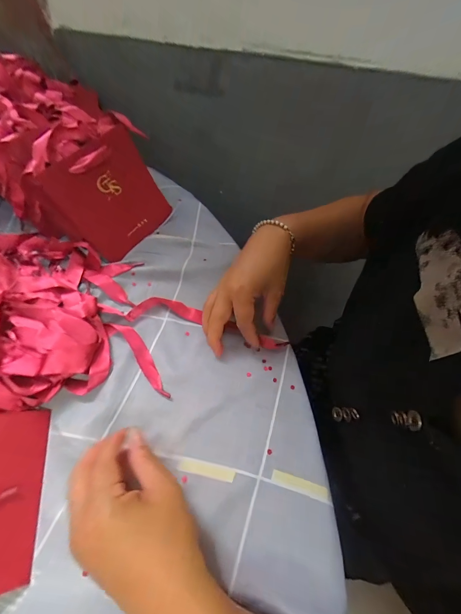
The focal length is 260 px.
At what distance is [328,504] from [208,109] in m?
0.589

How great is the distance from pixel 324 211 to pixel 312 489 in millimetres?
318

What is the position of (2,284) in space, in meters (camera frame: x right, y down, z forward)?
(-0.277, -0.027, 0.313)

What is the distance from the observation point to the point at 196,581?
0.171 meters

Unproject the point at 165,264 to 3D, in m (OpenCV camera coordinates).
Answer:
(-0.096, -0.063, 0.384)

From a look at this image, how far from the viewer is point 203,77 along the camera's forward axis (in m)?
0.402

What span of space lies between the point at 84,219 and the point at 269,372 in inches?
13.22

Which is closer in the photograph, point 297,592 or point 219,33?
point 297,592

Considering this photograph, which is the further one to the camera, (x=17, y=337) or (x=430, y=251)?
(x=17, y=337)

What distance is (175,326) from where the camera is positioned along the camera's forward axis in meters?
0.343

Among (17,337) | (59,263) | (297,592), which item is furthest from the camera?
(59,263)

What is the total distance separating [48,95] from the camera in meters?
0.408

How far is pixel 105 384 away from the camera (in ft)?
0.979

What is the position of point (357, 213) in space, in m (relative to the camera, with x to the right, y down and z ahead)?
(0.166, -0.122, 0.337)

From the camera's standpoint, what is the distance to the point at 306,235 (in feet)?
1.142

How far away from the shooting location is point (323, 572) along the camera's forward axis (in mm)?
219

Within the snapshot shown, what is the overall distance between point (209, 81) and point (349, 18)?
0.236 meters

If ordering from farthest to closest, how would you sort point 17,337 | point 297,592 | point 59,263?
point 59,263 → point 17,337 → point 297,592

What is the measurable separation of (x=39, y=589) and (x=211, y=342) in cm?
25.4

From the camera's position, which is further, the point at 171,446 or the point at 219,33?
the point at 219,33

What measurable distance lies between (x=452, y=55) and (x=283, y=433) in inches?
21.45

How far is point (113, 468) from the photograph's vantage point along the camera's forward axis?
0.204m

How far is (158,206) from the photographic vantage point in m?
0.424
